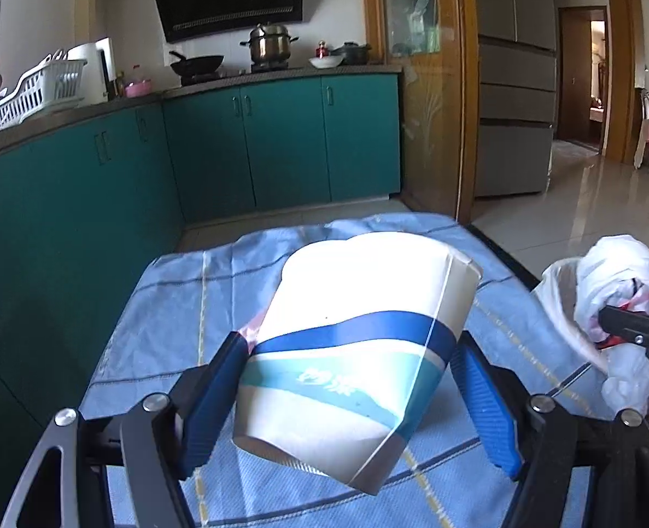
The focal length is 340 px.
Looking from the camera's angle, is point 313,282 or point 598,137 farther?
point 598,137

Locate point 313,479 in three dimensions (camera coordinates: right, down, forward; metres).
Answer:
(-0.011, 0.156, 0.208)

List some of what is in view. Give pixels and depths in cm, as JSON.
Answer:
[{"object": "paper cup", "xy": [356, 364], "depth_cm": 9.1}]

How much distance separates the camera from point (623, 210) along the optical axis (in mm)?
1642

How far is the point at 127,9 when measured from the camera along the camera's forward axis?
4.809ft

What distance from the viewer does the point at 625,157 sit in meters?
2.663

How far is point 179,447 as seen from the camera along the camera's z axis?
66 millimetres

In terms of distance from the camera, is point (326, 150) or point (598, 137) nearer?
point (326, 150)

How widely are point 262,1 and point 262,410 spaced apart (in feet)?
7.254

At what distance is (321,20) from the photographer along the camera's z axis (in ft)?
5.837

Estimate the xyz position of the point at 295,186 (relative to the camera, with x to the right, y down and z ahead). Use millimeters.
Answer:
(-162, -421, 1810)

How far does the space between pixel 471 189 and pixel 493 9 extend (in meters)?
1.071

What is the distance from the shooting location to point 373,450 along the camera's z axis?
0.078 meters

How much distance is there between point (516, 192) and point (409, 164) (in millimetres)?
780

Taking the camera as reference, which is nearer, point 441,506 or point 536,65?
point 441,506

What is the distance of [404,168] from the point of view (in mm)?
1839

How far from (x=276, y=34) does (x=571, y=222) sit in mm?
2007

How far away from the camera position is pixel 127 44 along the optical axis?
158.8 cm
